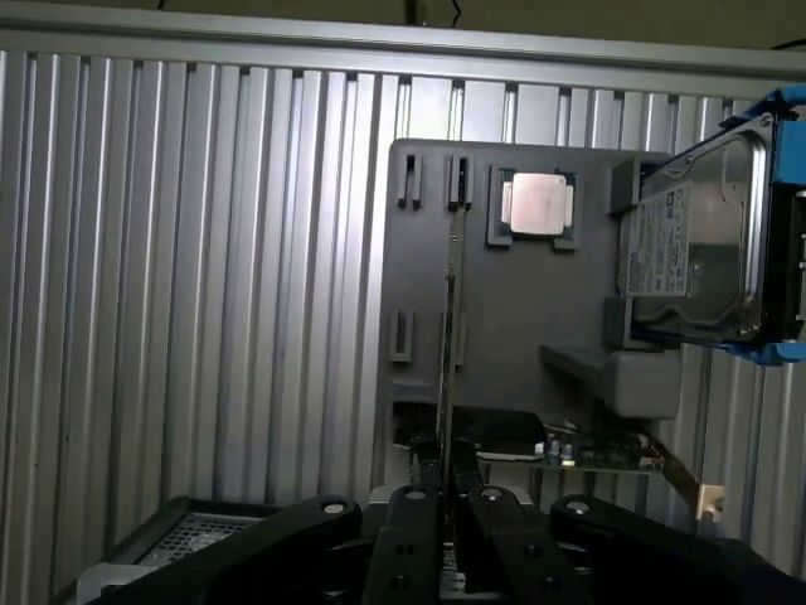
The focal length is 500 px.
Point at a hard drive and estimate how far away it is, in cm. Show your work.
Location: (714, 230)
Opposite edges: (714, 138), (714, 343)
Span in the image = 343 - 138 = 205 px
Real span ≈ 10.2 cm
Depth = focal length × real span / span in the image = 500 × 10.2 / 205 = 24.9 cm
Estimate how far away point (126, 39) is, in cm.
36.5
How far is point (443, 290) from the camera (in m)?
0.356
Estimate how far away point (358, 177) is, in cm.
36.5
